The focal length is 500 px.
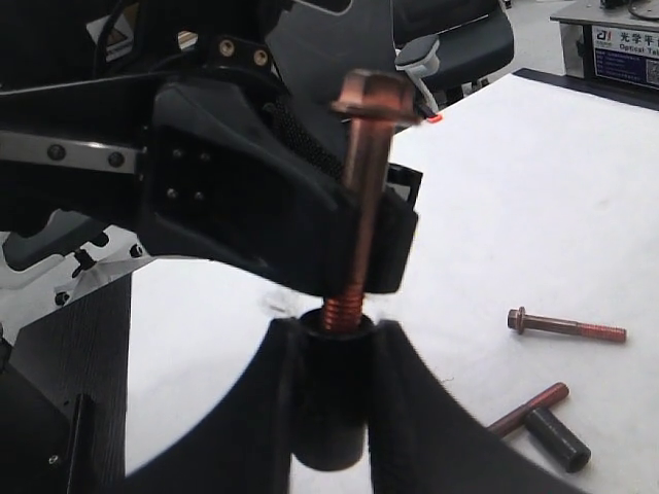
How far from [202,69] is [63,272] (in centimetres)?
225.7

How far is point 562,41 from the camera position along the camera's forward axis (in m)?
0.722

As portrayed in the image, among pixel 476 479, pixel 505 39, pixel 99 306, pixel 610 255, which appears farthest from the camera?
pixel 505 39

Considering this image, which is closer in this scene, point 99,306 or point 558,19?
point 99,306

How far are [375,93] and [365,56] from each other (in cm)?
147.6

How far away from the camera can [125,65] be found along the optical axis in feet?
0.626

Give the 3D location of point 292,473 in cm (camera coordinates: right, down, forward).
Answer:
(-0.5, 3.1, 6.3)

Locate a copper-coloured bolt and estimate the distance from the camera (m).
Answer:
(367, 186), 0.103 m

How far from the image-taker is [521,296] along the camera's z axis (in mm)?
398

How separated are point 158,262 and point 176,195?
563mm

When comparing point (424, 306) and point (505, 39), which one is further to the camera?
point (505, 39)

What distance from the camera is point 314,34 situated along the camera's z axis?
1.513 m

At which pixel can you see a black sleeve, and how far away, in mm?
(333, 395), 107 mm

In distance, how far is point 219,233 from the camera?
14.3cm

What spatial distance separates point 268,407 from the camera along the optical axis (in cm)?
8.0

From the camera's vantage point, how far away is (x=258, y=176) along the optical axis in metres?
0.126

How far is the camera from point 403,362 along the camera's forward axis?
0.318 ft

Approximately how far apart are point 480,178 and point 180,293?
0.364 meters

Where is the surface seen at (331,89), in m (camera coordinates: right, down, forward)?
(-0.012, -0.430, 1.589)
